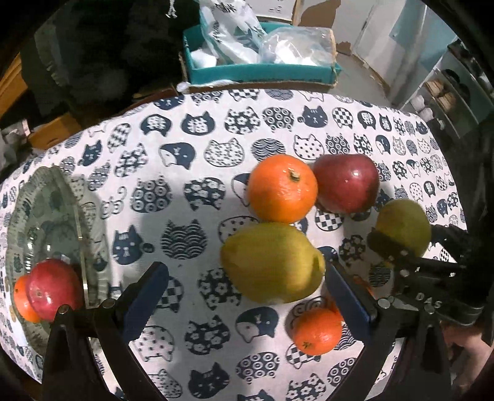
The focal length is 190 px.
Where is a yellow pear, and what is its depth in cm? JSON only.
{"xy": [271, 262], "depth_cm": 11.5}
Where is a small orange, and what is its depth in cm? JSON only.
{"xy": [282, 187], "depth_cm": 14.1}
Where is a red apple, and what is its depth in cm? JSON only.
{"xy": [347, 179], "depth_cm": 14.6}
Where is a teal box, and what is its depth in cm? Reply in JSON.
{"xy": [239, 72], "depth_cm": 29.4}
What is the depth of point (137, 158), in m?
0.166
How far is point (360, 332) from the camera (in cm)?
5.9
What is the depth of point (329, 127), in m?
0.226
